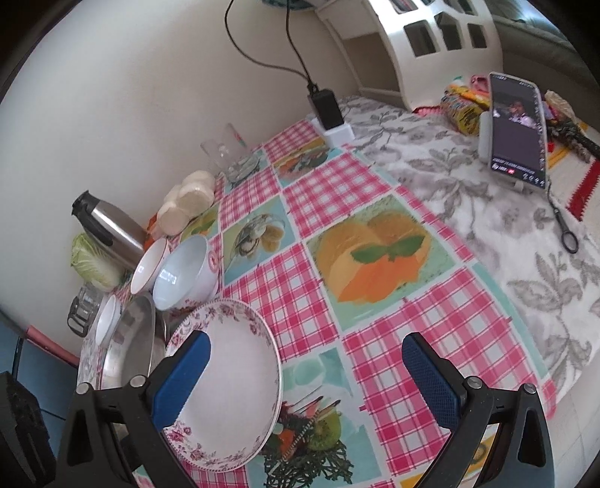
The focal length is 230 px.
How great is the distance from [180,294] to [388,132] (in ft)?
1.323

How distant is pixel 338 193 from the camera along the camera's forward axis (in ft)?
0.928

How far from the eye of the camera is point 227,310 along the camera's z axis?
23.3cm

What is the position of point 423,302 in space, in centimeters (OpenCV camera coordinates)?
(9.5, 3.0, 16.3)

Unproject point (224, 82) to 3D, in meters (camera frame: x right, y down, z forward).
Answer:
(-0.206, -0.470, 0.430)

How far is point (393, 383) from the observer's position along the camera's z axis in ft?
0.463

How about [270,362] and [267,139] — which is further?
[267,139]

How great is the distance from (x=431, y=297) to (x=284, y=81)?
61.4 cm

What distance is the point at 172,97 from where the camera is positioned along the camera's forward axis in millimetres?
411

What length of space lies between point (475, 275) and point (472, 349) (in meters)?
0.061

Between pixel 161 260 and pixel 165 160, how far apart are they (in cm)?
41.1

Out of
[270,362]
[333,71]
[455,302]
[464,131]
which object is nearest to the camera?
[455,302]

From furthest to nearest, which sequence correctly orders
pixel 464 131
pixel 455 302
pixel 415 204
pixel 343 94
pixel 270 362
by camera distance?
pixel 343 94 → pixel 464 131 → pixel 415 204 → pixel 270 362 → pixel 455 302

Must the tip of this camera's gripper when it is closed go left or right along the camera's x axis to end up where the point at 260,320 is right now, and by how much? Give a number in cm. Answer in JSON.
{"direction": "left", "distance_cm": 3.9}

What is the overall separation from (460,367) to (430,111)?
40.9cm

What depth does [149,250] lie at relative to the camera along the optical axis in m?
0.362

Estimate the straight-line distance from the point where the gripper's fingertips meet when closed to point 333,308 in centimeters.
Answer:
7.6

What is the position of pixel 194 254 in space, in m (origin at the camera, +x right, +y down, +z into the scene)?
(-0.156, -0.014, 0.300)

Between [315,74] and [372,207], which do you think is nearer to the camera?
[372,207]

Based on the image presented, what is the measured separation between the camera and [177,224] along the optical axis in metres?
0.452

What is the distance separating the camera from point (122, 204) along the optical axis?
554mm

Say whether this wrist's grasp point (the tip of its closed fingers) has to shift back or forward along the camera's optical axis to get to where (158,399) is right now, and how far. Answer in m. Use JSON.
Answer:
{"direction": "back", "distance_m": 0.074}

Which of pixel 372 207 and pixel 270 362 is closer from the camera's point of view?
pixel 270 362

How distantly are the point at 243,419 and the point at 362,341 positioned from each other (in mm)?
129

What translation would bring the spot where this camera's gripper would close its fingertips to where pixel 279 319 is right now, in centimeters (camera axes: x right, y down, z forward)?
(-2.5, 1.8, 9.2)

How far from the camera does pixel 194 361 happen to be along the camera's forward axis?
0.086m

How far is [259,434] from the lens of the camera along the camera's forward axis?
14.9 cm
